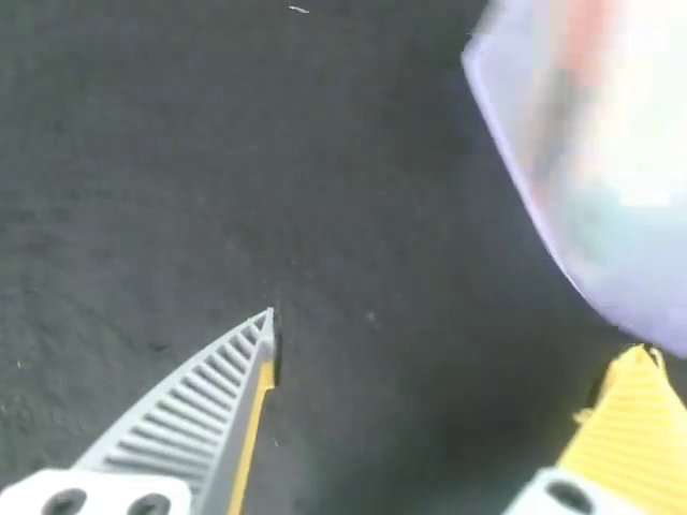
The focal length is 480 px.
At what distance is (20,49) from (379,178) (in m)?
0.182

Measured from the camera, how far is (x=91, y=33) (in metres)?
0.233

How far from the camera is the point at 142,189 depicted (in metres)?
0.240

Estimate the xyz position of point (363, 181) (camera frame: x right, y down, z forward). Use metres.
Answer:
(0.010, -0.038, 0.241)

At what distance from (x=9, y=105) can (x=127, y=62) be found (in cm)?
6.0

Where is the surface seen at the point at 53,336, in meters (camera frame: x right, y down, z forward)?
(-0.139, 0.037, 0.233)

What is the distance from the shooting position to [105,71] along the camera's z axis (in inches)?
9.27

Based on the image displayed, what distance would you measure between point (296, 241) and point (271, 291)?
28 mm

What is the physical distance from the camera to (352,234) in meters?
0.240

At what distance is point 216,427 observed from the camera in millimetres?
92

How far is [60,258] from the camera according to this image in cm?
23.2

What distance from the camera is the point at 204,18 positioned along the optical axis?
23.7 centimetres

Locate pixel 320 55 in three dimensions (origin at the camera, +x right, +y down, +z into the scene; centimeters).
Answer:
(-1.2, -10.2, 24.3)

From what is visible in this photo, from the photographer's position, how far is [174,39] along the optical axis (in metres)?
0.237

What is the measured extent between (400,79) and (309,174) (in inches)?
2.58

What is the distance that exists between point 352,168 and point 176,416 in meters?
0.171

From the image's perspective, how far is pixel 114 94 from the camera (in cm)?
23.7

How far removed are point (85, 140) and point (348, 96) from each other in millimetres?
130
